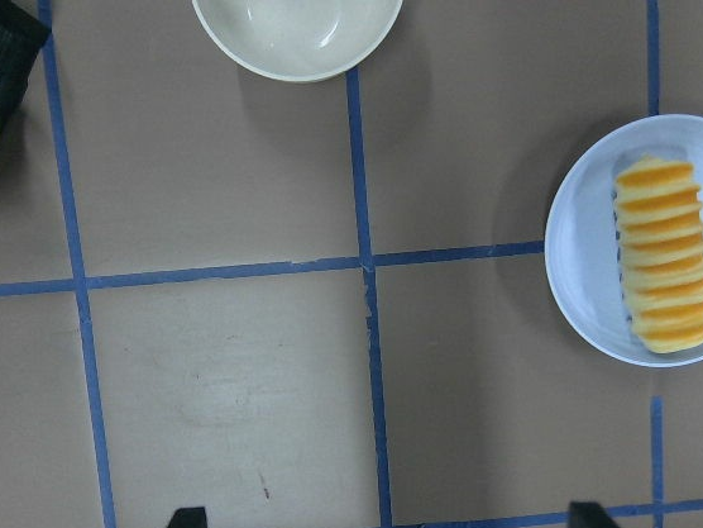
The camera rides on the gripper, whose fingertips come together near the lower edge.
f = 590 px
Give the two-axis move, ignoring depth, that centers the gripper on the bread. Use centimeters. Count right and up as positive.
(+23.9, +3.8)
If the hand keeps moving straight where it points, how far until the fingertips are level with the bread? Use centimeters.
29.8
